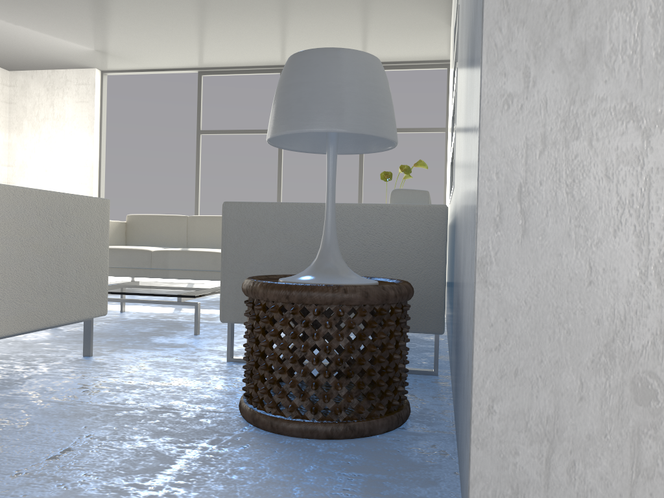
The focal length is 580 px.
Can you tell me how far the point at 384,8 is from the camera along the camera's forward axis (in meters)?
5.00

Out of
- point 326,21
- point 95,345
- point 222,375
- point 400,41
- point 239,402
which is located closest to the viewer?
point 239,402

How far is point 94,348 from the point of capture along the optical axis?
91.3 inches

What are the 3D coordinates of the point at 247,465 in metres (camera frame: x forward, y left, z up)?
(1.15, 0.17, -0.43)

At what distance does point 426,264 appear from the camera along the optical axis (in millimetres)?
1942

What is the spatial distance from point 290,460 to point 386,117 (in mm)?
830

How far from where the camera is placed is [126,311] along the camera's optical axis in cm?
350

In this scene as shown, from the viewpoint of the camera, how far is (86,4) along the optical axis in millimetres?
5087

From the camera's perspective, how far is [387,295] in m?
1.35

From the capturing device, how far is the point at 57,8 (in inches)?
204

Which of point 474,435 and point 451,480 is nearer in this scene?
point 474,435

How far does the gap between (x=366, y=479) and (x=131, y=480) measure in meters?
0.44

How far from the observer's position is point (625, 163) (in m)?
0.80

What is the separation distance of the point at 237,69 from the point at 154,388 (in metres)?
5.69

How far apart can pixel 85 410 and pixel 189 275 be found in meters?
2.79

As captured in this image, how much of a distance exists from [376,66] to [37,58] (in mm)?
6528

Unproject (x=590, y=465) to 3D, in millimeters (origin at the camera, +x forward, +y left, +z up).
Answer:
(814, -366, -306)

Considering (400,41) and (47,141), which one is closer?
(400,41)

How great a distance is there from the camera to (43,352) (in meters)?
2.21

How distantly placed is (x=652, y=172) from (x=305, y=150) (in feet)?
3.39

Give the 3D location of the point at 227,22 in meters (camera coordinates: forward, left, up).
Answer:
(5.41, 0.98, 2.13)

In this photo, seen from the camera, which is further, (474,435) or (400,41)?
(400,41)

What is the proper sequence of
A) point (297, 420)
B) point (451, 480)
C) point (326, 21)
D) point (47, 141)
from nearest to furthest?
point (451, 480) → point (297, 420) → point (326, 21) → point (47, 141)
